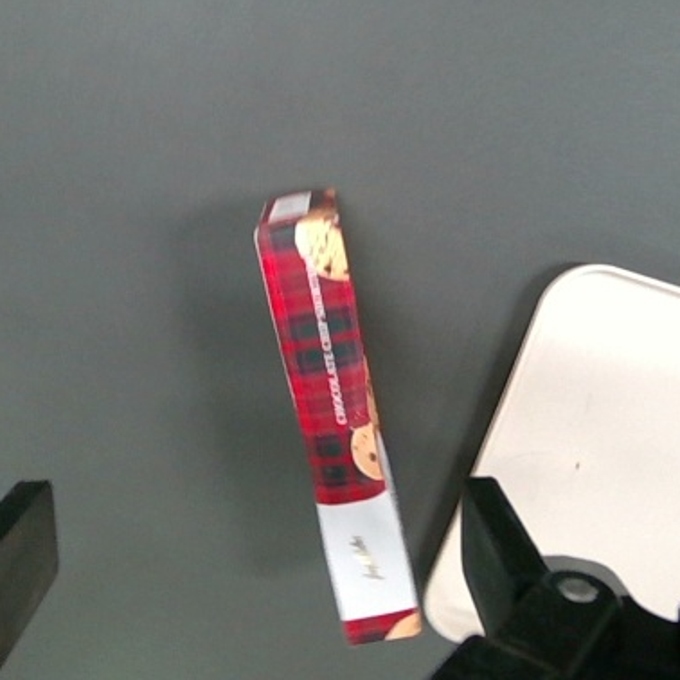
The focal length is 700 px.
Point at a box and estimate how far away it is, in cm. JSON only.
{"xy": [330, 393], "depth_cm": 33.6}
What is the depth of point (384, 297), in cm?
42.4
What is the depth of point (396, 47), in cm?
39.3
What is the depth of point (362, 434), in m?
0.34
